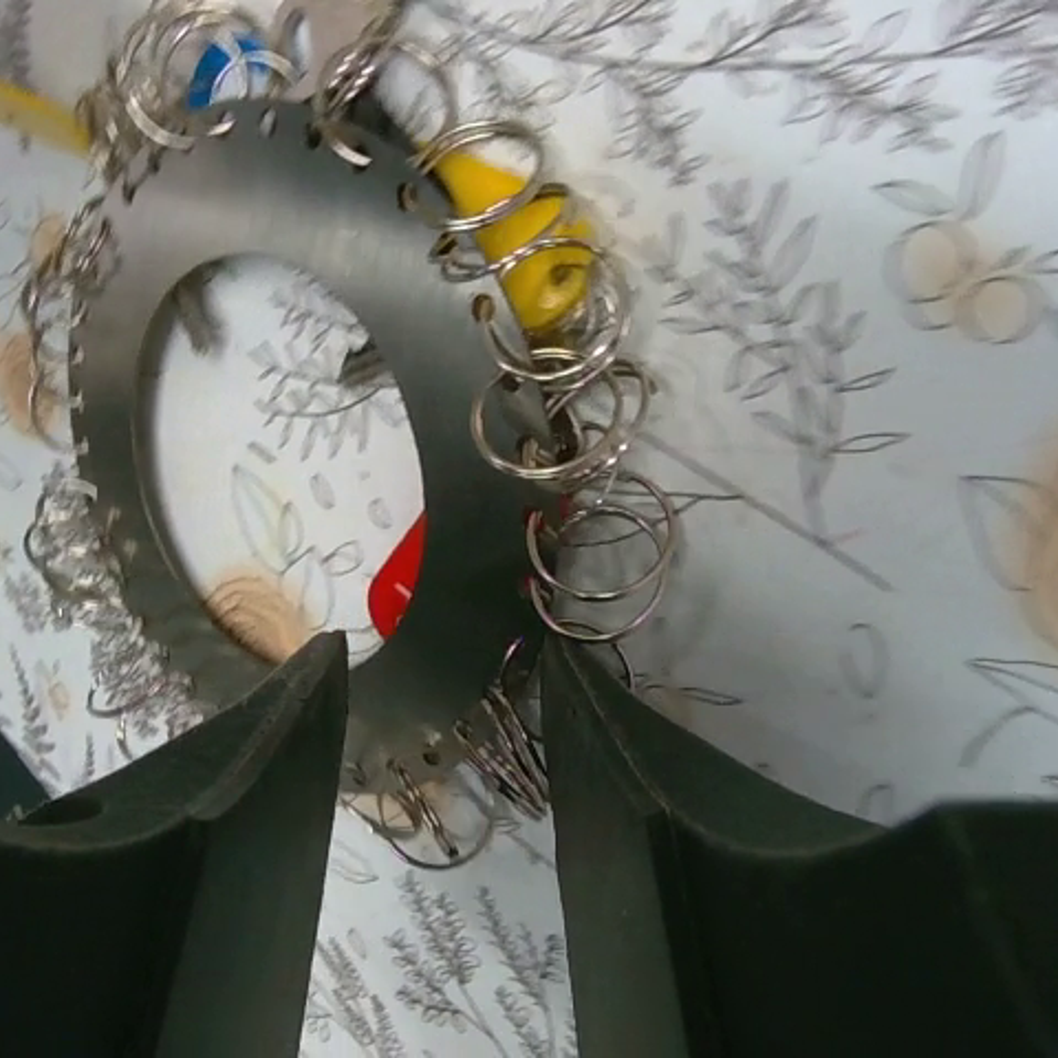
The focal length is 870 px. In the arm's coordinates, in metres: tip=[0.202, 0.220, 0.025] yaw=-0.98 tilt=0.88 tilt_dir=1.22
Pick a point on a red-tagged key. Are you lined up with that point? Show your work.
Red-tagged key: pixel (393, 585)
Going straight down, the gripper lands at: (467, 638)
Gap right in the image ≈ -0.019 m
Gap up in the image ≈ 0.006 m
Image right, in the arm's axes = (cos(yaw), sin(yaw)) = (cos(-0.98), sin(-0.98)) = (0.557, -0.830)
Image up, in the arm's axes = (-sin(yaw), cos(yaw)) = (0.830, 0.557)
Move = gap right · image right + gap up · image up = -0.019 · (0.557, -0.830) + 0.006 · (0.830, 0.557) = (-0.006, 0.019) m
Goal = tip + move = (0.202, 0.220) + (-0.006, 0.019) = (0.196, 0.239) m
Distance to move = √((-0.006)² + 0.019²) = 0.01992 m
Lined up (within 0.02 m)? 0.01992 < 0.02, so yes
